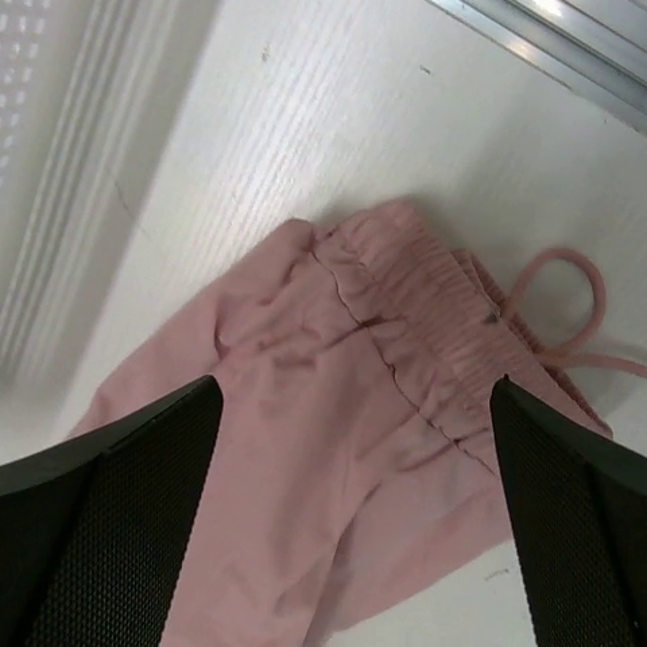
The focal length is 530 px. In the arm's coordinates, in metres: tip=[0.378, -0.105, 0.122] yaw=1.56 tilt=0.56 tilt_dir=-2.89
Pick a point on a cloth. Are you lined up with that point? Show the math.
Cloth: pixel (356, 344)
Spot straight below the gripper: (401, 291)
Gap right in the image ≈ -0.022 m
Gap up in the image ≈ -0.026 m
Image right, in the arm's axes = (cos(yaw), sin(yaw)) = (cos(1.56), sin(1.56)) = (0.011, 1.000)
Image up, in the arm's axes = (-sin(yaw), cos(yaw)) = (-1.000, 0.011)
Move = gap right × image right + gap up × image up = -0.022 × (0.011, 1.000) + (-0.026) × (-1.000, 0.011) = (0.026, -0.022) m
New position = tip + move = (0.378, -0.105) + (0.026, -0.022) = (0.404, -0.127) m
Distance to move = √(0.026² + (-0.022)²) = 0.034 m
Lined up (within 0.02 m)? 0.034 ≥ 0.02, so no
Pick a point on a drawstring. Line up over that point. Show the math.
Drawstring: pixel (562, 356)
Spot straight below the gripper: (401, 291)
Gap right in the image ≈ 0.077 m
Gap up in the image ≈ -0.031 m
Image right, in the arm's axes = (cos(yaw), sin(yaw)) = (cos(1.56), sin(1.56)) = (0.011, 1.000)
Image up, in the arm's axes = (-sin(yaw), cos(yaw)) = (-1.000, 0.011)
Move = gap right × image right + gap up × image up = 0.077 × (0.011, 1.000) + (-0.031) × (-1.000, 0.011) = (0.032, 0.077) m
New position = tip + move = (0.378, -0.105) + (0.032, 0.077) = (0.410, -0.028) m
Distance to move = √(0.032² + 0.077²) = 0.083 m
Lined up before the move (within 0.02 m)? 0.083 ≥ 0.02, so no
